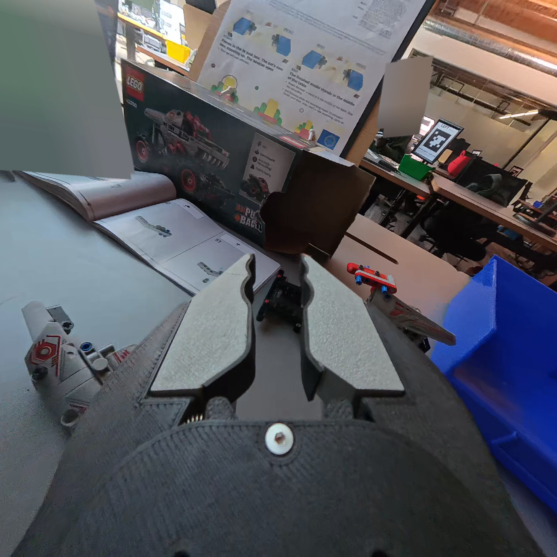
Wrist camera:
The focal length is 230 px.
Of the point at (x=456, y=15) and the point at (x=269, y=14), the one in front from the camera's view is the point at (x=269, y=14).
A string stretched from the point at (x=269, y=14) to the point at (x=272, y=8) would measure 1 centimeter.
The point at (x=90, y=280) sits 21 centimeters from the camera.
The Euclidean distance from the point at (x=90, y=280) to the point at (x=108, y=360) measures 10 centimeters.
